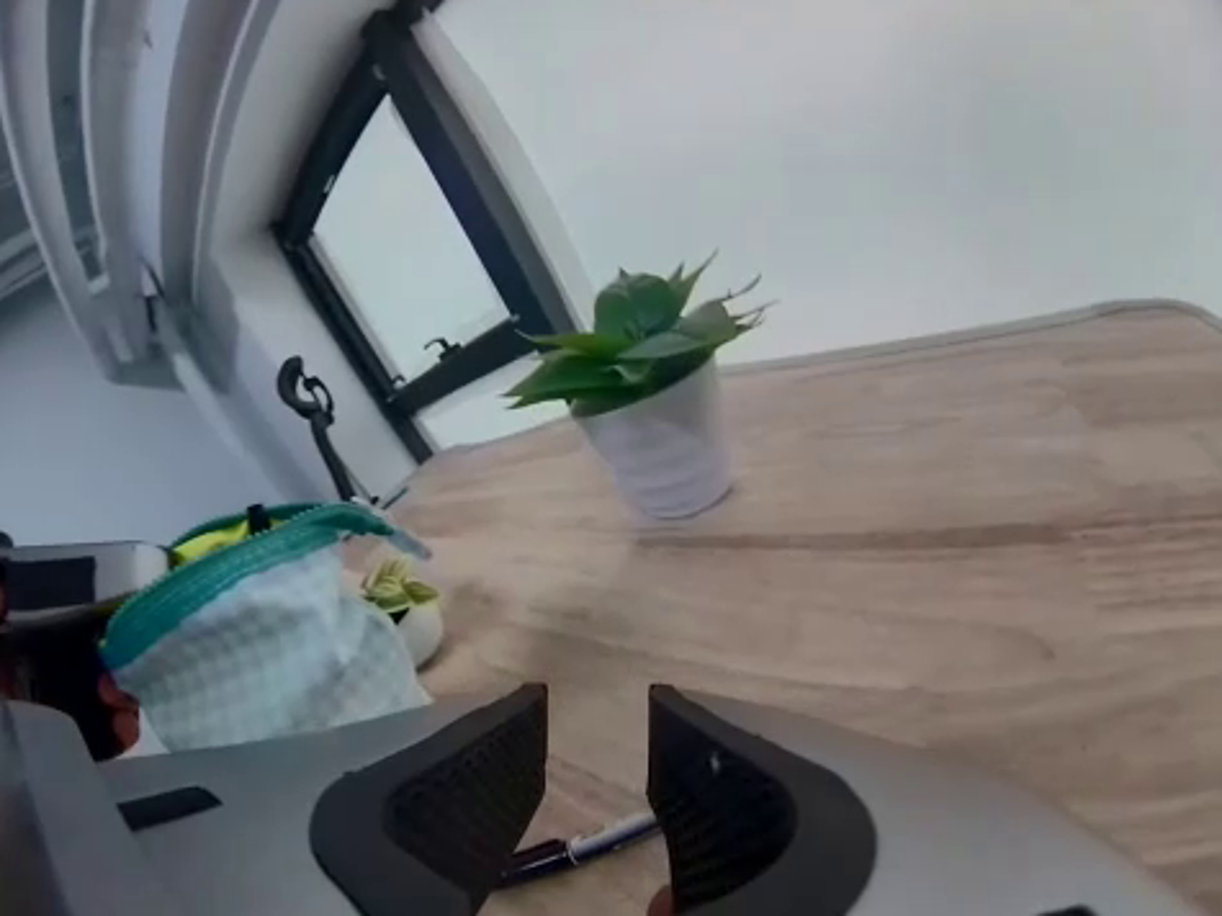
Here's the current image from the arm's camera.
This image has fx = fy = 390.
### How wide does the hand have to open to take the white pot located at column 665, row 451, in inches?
About 3 in

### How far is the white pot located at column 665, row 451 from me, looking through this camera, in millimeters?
About 232 mm

